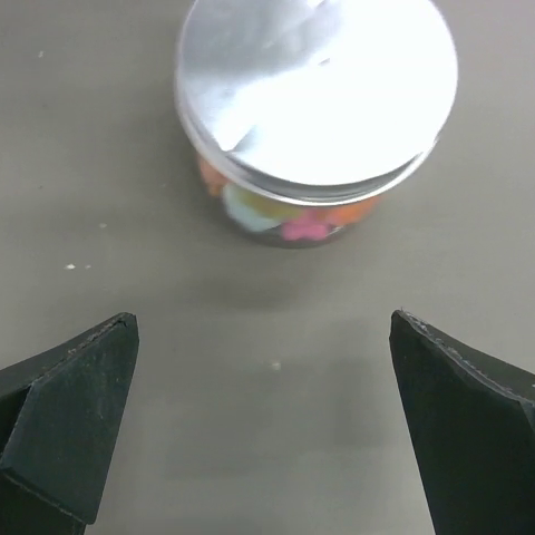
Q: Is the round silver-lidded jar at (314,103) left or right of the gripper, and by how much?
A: 14 mm to the right.
